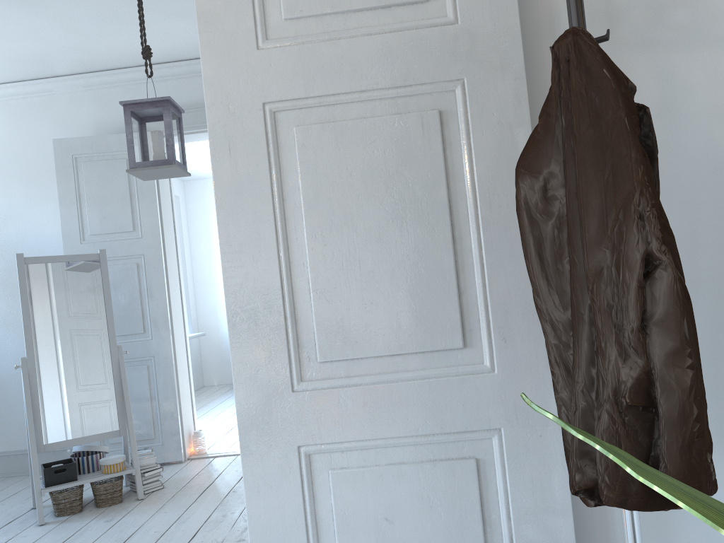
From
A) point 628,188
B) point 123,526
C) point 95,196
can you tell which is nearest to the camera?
point 628,188

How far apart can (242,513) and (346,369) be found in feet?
7.34

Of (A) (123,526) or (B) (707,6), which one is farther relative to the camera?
(A) (123,526)

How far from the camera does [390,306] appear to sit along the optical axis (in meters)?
1.29

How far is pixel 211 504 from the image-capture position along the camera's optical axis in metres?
3.42

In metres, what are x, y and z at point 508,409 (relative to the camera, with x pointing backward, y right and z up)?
(-1.27, 0.30, -0.26)

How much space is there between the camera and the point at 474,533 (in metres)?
1.28

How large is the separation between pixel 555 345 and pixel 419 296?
0.37m

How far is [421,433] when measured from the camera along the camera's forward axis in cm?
128

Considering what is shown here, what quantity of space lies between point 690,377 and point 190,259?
817cm

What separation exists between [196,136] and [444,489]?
3836 mm

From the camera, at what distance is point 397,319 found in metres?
1.29

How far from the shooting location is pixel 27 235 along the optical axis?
4566 millimetres

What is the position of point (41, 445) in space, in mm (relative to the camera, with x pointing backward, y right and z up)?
(-3514, -1797, -912)

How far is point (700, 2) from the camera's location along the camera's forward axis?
4.39 ft

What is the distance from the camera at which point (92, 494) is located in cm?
384

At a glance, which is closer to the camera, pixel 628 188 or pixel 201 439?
pixel 628 188

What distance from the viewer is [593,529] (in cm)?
134

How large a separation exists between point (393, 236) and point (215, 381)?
25.1 ft

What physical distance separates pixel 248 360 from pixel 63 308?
283 cm

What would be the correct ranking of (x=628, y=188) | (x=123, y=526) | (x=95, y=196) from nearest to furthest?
(x=628, y=188) → (x=123, y=526) → (x=95, y=196)

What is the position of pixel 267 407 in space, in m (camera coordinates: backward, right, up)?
(-1.30, -0.20, -0.26)
